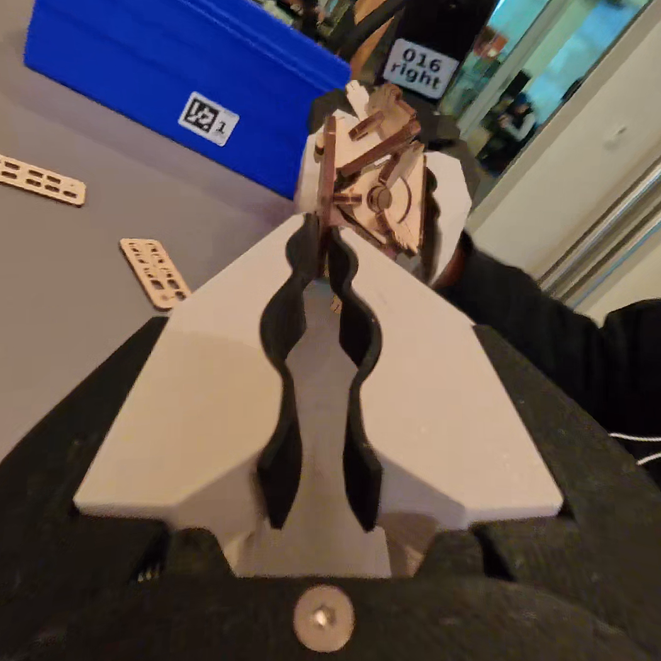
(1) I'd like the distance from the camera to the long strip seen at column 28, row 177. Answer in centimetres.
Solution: ~26.8 centimetres
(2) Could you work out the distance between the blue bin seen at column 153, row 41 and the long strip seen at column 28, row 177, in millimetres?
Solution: ~152 millimetres
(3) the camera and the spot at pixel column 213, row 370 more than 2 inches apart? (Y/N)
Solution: Y
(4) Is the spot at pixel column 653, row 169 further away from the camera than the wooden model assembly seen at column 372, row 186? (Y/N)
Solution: Y
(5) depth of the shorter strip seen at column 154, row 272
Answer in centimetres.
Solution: ~27.4 centimetres
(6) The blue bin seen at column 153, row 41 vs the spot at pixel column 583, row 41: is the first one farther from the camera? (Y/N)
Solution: N
